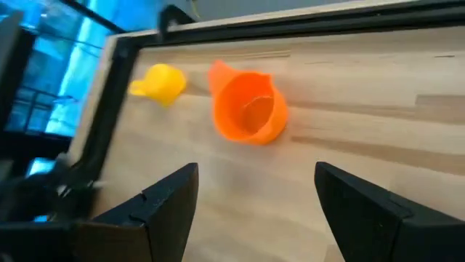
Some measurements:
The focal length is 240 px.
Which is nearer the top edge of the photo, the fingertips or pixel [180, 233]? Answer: the fingertips
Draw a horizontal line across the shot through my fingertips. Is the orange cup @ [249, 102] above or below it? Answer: above
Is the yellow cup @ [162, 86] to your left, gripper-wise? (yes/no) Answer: yes
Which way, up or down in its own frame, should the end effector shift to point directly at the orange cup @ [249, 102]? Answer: down
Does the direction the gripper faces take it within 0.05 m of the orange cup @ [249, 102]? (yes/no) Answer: yes
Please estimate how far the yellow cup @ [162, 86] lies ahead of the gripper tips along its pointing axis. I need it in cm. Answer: ~30.6 cm
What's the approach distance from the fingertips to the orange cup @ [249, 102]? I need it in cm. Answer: ~22.7 cm
